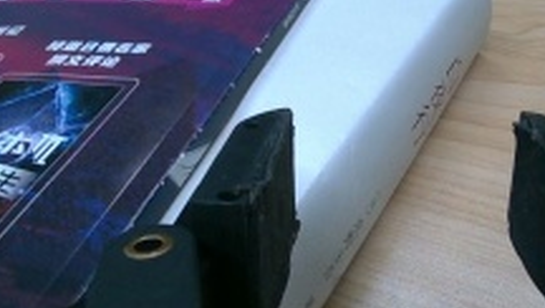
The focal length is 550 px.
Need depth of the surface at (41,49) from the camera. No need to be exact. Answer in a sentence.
From where the picture was taken, the surface at (41,49) is about 18 cm away.
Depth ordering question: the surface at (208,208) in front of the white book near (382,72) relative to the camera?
yep
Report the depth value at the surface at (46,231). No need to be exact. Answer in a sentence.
The surface at (46,231) sits 12 cm from the camera.
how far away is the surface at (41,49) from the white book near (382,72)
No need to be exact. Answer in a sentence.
The 3D distance between the white book near (382,72) and the surface at (41,49) comes to 10 cm.
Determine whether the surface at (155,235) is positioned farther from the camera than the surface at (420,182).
nope
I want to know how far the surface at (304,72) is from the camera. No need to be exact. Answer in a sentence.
From the look of it, the surface at (304,72) is 16 cm from the camera.
